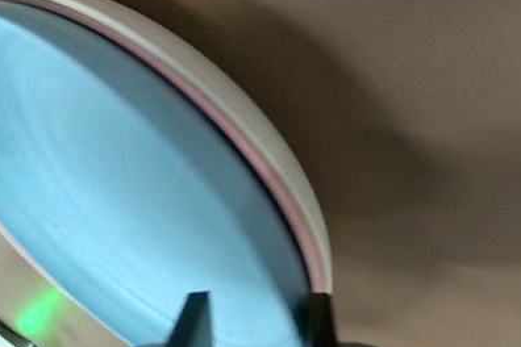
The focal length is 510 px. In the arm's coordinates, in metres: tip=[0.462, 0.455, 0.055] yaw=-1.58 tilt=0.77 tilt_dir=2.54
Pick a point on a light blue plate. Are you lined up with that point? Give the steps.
Light blue plate: pixel (105, 175)
Spot straight below the gripper: (325, 208)
Error right in the image ≈ -0.099 m
Error up in the image ≈ -0.012 m, ignoring height (the point only appears above the landing spot because of the viewpoint)
Image right, in the arm's axes = (cos(yaw), sin(yaw)) = (cos(-1.58), sin(-1.58)) = (-0.009, -1.000)
Image up, in the arm's axes = (-sin(yaw), cos(yaw)) = (1.000, -0.009)
Move = error right × image right + error up × image up = -0.099 × (-0.009, -1.000) + (-0.012) × (1.000, -0.009) = (-0.011, 0.099) m
Goal = tip + move = (0.462, 0.455) + (-0.011, 0.099) = (0.451, 0.554) m
Distance to move = √((-0.011)² + 0.099²) = 0.100 m
Lined up (within 0.02 m)? 0.100 ≥ 0.02, so no
